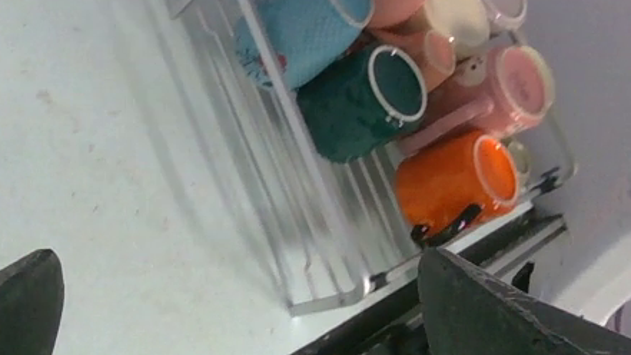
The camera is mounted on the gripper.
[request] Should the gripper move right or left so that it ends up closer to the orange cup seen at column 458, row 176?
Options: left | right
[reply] right
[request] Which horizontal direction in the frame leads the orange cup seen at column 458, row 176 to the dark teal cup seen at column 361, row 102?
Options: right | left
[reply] left
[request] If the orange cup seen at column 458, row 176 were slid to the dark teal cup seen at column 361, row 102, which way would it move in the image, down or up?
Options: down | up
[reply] up
